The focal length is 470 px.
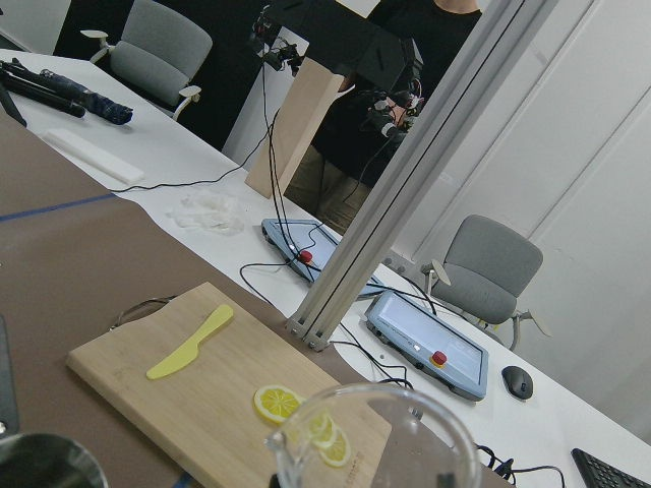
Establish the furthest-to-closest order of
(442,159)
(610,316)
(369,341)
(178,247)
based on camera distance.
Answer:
(610,316)
(369,341)
(178,247)
(442,159)

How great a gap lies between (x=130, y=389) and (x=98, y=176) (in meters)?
0.681

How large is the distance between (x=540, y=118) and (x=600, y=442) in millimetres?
1582

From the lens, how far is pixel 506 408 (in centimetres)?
105.1

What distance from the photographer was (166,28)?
2.429 m

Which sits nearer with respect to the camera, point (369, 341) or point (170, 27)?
point (369, 341)

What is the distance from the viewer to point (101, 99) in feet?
4.038

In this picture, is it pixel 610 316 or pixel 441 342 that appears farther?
pixel 610 316

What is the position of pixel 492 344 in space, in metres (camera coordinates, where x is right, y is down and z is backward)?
(0.461, 0.283, -1.307)

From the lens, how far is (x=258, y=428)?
0.509m

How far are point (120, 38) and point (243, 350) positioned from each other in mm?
2607

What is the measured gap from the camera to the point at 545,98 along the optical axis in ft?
7.261

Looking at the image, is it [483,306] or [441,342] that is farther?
[483,306]

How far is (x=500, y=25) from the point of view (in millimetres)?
516

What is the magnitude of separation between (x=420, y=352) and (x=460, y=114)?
599mm

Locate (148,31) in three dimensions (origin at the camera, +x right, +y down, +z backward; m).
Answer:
(-0.925, -1.096, -2.432)

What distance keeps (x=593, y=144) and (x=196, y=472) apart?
91.77 inches

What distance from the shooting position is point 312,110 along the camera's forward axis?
1.267 meters

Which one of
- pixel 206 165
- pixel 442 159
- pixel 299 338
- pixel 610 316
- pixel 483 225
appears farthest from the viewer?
pixel 610 316

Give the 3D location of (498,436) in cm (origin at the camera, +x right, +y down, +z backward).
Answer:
(34.6, 39.1, -94.4)

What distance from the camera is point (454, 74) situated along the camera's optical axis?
21.32 inches

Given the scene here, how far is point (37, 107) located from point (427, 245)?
196.1 centimetres

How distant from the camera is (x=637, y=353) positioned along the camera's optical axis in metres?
2.383
